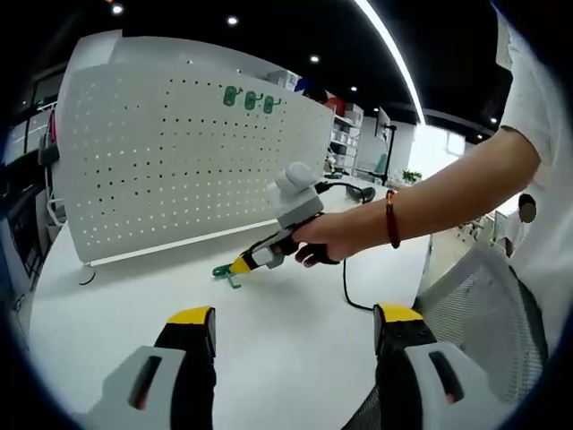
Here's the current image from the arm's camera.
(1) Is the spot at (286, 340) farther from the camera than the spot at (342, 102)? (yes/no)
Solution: No.
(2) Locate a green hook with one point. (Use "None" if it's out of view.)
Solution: (226, 272)
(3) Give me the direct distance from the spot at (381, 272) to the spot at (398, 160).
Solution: 533.6 cm.
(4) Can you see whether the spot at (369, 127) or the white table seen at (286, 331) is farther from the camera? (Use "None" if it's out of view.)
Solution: The spot at (369, 127).
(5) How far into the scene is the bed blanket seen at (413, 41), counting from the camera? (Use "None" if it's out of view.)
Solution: None
